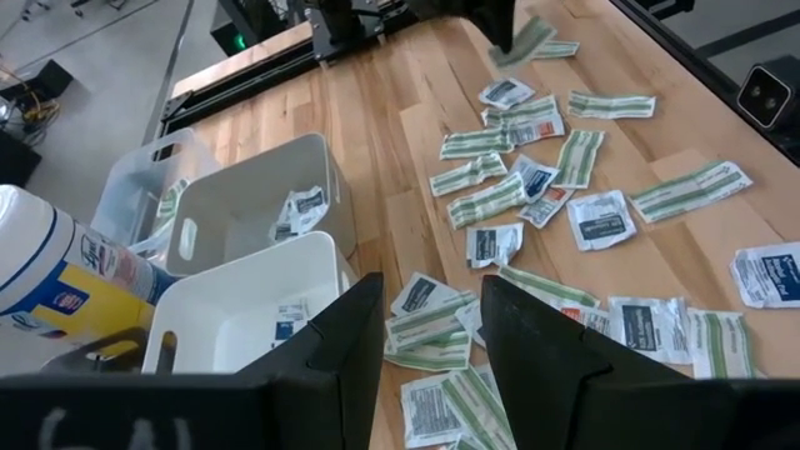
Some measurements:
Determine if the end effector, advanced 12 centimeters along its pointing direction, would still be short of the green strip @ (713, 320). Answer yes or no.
yes
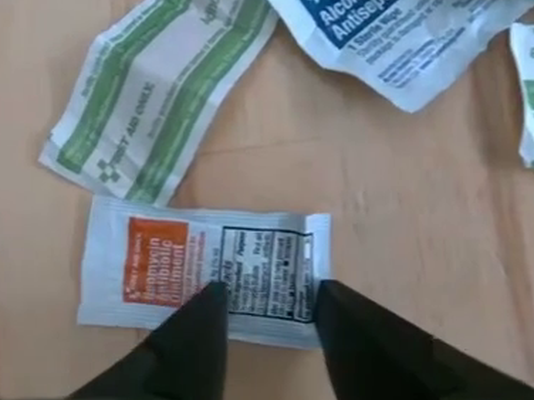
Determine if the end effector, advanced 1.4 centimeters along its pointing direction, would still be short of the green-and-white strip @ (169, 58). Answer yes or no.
yes
